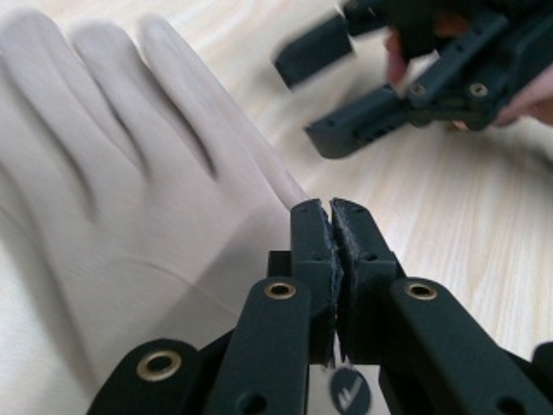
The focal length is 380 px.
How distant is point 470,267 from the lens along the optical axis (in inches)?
7.55

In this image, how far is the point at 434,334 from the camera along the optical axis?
2.32 inches

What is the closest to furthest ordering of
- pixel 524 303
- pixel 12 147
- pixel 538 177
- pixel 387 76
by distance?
pixel 12 147 < pixel 524 303 < pixel 387 76 < pixel 538 177

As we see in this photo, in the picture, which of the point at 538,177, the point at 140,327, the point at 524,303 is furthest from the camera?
the point at 538,177

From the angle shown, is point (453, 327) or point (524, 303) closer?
point (453, 327)

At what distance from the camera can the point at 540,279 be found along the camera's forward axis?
0.666 ft

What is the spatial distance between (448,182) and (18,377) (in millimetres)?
220

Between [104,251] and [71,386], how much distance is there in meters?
0.042

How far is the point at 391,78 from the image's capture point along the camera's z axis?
217 millimetres

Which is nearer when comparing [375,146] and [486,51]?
[486,51]

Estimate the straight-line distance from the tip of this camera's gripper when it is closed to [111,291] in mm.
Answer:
67

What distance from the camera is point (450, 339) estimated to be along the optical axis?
2.27 inches

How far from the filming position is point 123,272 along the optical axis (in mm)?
121

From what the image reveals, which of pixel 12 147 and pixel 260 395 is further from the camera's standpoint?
pixel 12 147

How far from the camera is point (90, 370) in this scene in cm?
11.5

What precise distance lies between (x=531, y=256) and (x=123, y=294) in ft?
0.710

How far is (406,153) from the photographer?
0.224 meters

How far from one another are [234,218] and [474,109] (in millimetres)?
104

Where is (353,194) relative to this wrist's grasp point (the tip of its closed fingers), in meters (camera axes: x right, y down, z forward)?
(0.025, -0.014, 0.081)

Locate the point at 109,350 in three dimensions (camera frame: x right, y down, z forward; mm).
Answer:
(-44, 38, 101)

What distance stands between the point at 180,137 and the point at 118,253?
0.204 feet

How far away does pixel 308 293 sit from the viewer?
0.231 ft

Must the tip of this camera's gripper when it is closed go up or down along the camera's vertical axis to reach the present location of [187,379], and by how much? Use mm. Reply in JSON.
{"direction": "down", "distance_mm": 17}

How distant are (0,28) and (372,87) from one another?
0.671 feet

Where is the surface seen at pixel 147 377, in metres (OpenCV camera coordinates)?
(-0.019, 0.025, 0.055)

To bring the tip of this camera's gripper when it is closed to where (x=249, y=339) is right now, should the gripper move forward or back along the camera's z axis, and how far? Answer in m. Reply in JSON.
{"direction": "back", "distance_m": 0.054}

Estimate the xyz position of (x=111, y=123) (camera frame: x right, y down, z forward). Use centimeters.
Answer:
(-7.1, -3.6, 16.5)
